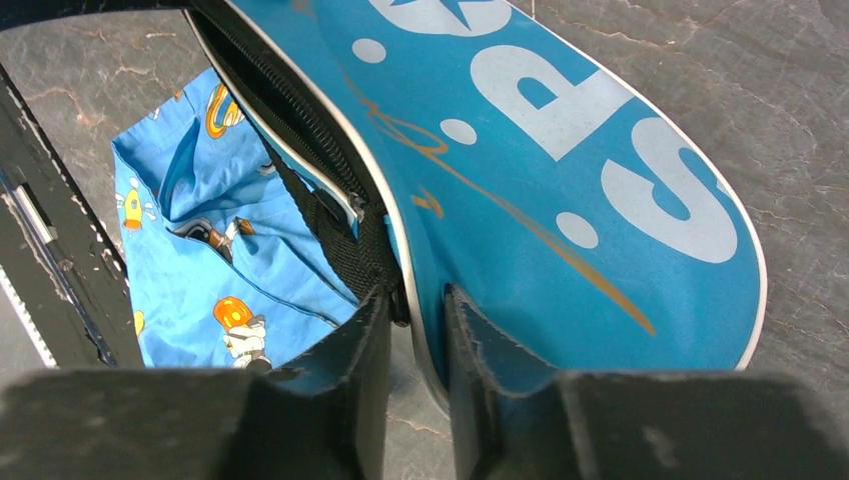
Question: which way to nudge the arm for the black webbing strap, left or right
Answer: left

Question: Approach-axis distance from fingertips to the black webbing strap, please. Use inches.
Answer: 0.2

